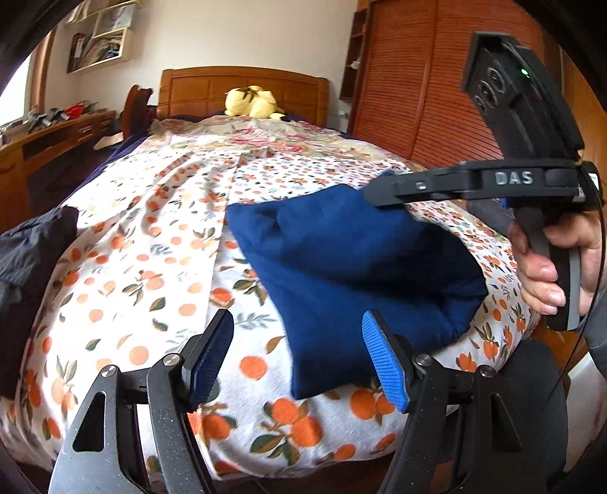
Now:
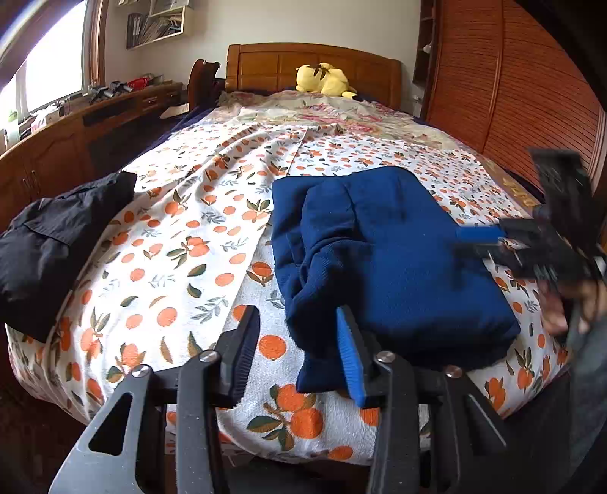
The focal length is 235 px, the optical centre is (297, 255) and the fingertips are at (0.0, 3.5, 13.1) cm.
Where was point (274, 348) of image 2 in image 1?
[256, 368]
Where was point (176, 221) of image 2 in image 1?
[125, 256]
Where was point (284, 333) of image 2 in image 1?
[261, 352]
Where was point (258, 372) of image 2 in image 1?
[247, 394]
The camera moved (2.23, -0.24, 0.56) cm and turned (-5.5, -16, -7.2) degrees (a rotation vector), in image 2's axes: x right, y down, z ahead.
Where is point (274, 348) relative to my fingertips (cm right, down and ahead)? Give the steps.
In image 1: (256, 368)
Lens distortion: too large to triangulate
Depth ≈ 16.3 cm
Right of the camera ≈ -1.7 cm
Down from the camera ≈ 6.8 cm
Offset = (right, down, depth) - fingertips = (-1.7, 6.8, 16.3) - (0.0, 3.5, 13.1) = (-1.7, 3.3, 3.2) cm
Between the fingers? no
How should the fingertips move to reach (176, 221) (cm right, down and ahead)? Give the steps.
In image 1: (125, 256)
Lens distortion: too large to triangulate
Depth ≈ 30.2 cm
Right of the camera ≈ -17.3 cm
Down from the camera ≈ -4.9 cm
Offset = (right, down, depth) - fingertips = (-17.3, -4.9, 30.2) - (0.0, 3.5, 13.1) = (-17.3, -8.4, 17.1) cm
Between the fingers? no
